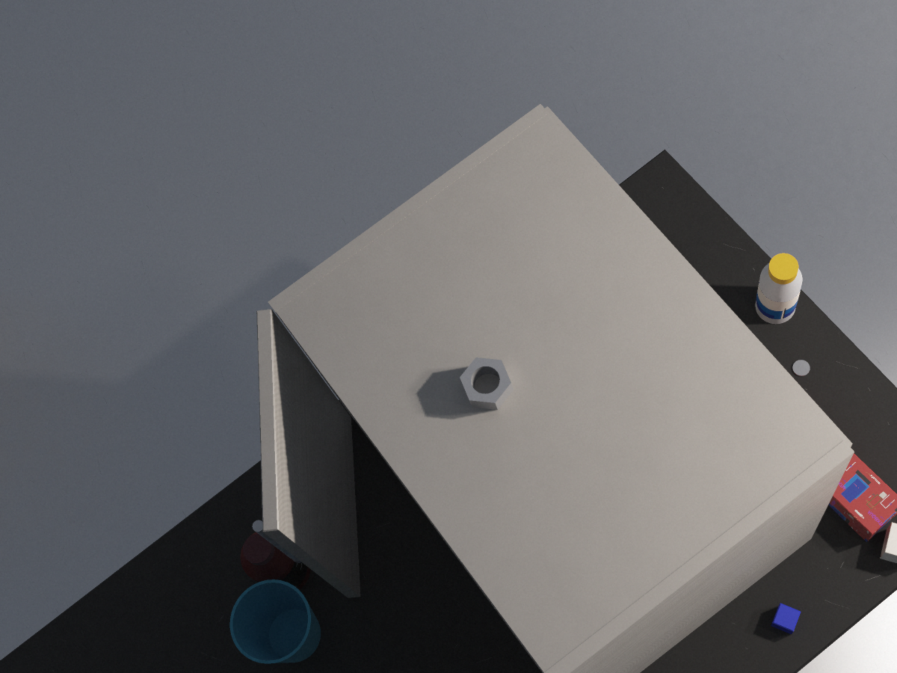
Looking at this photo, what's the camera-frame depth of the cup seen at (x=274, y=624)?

151 cm

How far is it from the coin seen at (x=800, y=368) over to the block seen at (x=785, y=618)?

28 cm

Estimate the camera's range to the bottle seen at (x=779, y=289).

146 cm

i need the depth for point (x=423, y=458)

118 cm

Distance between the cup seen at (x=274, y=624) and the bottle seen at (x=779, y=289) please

65 cm

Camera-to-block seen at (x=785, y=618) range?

141 cm

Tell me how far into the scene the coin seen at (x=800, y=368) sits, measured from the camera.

152 cm

